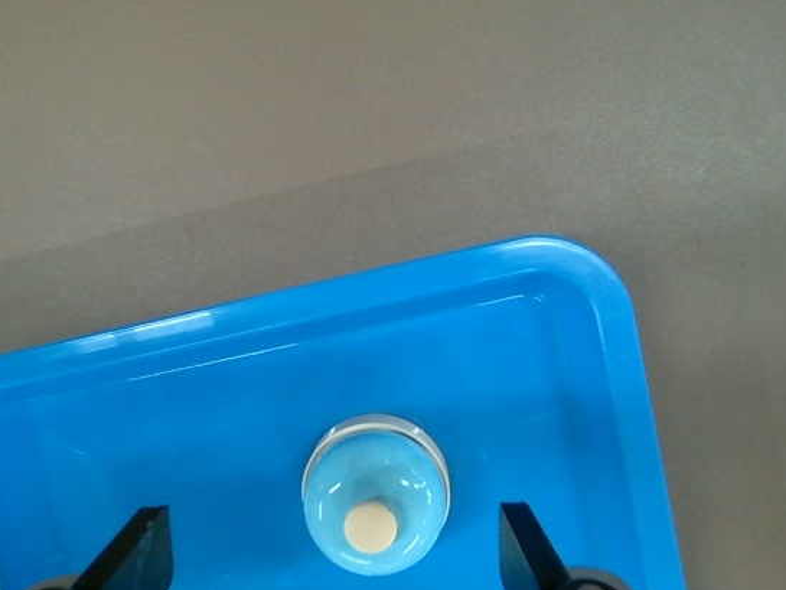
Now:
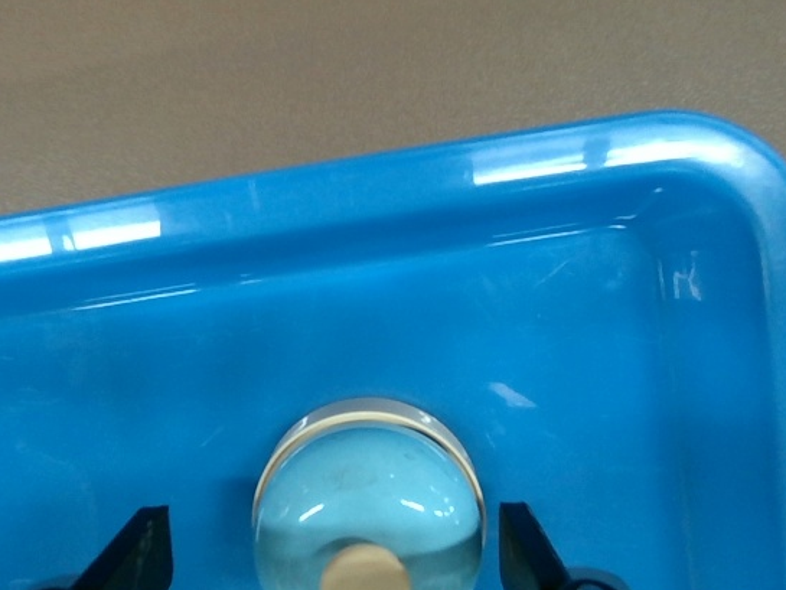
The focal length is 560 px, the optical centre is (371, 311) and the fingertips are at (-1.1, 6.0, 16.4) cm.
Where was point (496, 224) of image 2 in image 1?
[444, 301]
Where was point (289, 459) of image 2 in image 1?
[322, 455]
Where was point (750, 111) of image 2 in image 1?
[604, 215]
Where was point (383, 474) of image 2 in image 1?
[378, 461]
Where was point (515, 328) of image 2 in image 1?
[461, 362]
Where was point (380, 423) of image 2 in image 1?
[376, 430]
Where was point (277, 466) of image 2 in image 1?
[316, 460]
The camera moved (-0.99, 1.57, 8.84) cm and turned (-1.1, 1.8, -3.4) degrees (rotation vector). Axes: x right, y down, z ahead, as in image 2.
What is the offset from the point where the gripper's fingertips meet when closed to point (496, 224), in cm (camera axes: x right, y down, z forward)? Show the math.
Match in image 1: (444, 301)
Lens distortion: small
Corrected for the turn = (444, 301) rotated by (1.1, -1.8, 3.4) degrees = (427, 294)
Shift in y = 294 - 224 = 70 px
Pixels from centre = 294 - 311 = -17 px
Depth = (focal length * move down - pixels from centre * move ahead) / shift = (560 * 1.57 - (-17) * 8.84) / 70 = (879.2 - (-150.28)) / 70 = 1029.48 / 70 = 14.7 cm
Right of the camera = (x - centre x) * depth / focal length = (496 - 371) * 14.7 / 560 = 3.3 cm
Down from the camera = (y - centre y) * depth / focal length = (224 - 311) * 14.7 / 560 = -2.3 cm
Offset = (right, down, depth) - fingertips = (3.3, -2.3, 14.7) - (-1.1, 6.0, 16.4) = (4.4, -8.3, -1.7) cm
Would the fingertips close on that exact spot? no
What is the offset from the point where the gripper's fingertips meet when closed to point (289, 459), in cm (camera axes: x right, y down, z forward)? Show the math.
Match in image 1: (322, 455)
Lens distortion: small
Corrected for the turn = (322, 455) rotated by (1.1, -1.8, 3.4) degrees = (296, 440)
Shift in y = 440 - 459 = -19 px
Pixels from centre = 440 - 311 = 129 px
Depth = (focal length * move down - pixels from centre * move ahead) / shift = (560 * 1.57 - 129 * 8.84) / (-19) = (879.2 - 1140.36) / (-19) = -261.16 / (-19) = 13.7 cm
Right of the camera = (x - centre x) * depth / focal length = (289 - 371) * 13.7 / 560 = -2.0 cm
Down from the camera = (y - centre y) * depth / focal length = (459 - 311) * 13.7 / 560 = 3.6 cm
Offset = (right, down, depth) - fingertips = (-2.0, 3.6, 13.7) - (-1.1, 6.0, 16.4) = (-0.9, -2.4, -2.7) cm
Would the fingertips close on that exact spot? no
